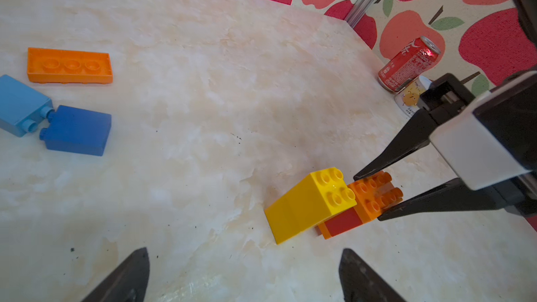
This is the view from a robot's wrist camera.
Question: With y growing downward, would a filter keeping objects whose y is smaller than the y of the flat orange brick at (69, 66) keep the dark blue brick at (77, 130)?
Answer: no

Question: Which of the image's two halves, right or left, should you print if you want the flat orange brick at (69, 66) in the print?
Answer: left

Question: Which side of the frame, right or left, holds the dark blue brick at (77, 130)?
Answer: left

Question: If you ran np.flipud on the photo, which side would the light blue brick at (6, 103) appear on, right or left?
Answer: left

